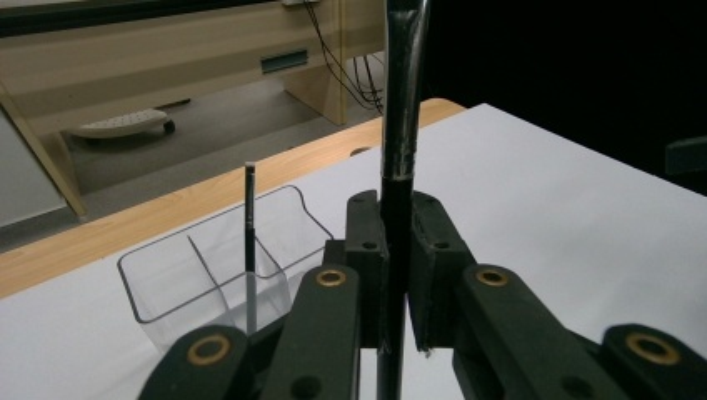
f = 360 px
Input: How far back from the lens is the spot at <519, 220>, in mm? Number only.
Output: 403
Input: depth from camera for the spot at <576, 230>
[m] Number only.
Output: 0.390
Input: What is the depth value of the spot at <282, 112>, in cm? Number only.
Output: 196.5
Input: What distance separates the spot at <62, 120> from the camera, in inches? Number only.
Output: 45.5
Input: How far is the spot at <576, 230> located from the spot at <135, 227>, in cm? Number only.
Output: 49.5
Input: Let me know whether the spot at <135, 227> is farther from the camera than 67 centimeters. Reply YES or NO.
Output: NO
